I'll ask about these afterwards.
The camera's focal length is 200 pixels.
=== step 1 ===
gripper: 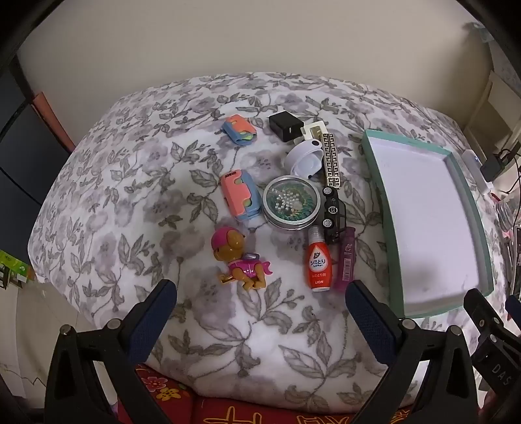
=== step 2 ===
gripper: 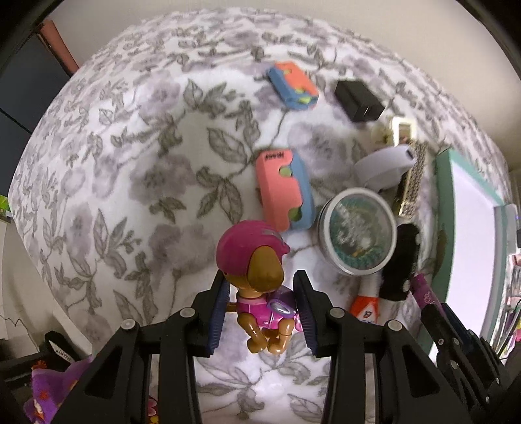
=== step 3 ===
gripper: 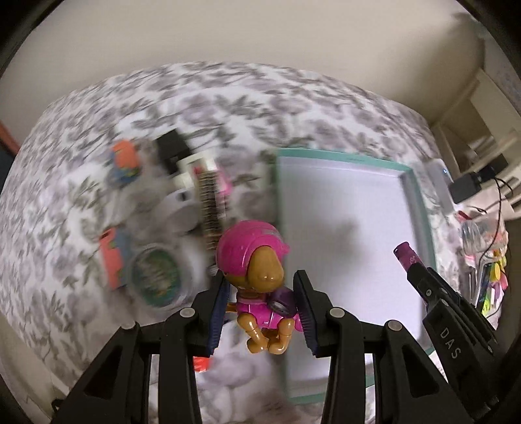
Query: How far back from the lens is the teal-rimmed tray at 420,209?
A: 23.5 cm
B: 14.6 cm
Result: A
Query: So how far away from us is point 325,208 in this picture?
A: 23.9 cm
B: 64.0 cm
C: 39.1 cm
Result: A
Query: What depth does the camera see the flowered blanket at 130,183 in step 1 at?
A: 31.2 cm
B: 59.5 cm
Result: A
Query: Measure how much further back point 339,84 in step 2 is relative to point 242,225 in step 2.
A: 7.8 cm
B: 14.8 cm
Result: A
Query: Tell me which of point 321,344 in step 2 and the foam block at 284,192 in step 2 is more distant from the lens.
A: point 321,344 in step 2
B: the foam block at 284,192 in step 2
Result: B
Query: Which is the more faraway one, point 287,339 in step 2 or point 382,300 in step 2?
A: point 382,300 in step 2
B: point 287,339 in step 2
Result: A
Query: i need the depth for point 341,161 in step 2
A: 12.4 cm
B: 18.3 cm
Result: B
